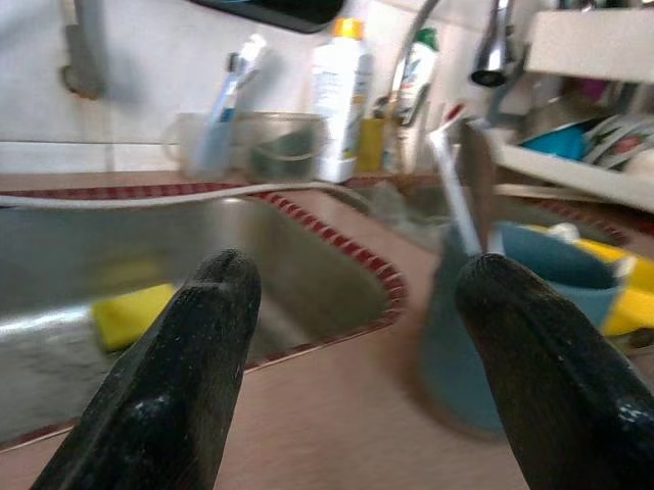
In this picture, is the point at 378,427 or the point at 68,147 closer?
the point at 378,427

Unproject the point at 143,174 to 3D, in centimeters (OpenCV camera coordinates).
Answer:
(-24.6, -9.2, 54.0)

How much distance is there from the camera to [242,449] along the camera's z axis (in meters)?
0.187

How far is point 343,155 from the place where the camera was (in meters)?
0.621

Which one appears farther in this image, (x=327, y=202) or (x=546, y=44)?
(x=546, y=44)

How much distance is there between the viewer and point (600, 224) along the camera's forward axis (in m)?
0.683

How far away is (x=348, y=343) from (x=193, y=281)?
0.660 ft

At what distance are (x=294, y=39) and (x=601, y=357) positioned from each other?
640mm

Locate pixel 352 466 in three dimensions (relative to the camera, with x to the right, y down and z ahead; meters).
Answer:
(0.010, 0.102, 0.188)

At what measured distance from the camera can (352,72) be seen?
573 millimetres

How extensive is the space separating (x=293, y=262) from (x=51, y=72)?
1.124 feet

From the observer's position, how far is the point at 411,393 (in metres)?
0.237

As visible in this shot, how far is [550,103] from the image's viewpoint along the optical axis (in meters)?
0.842

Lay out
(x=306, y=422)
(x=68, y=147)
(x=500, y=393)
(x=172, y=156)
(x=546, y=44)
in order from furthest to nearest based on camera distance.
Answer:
(x=546, y=44)
(x=172, y=156)
(x=68, y=147)
(x=306, y=422)
(x=500, y=393)

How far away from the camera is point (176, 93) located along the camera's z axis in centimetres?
53.9

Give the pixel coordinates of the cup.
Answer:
[450,352]

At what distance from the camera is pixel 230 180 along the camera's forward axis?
564 mm

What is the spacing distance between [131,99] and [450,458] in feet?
1.714
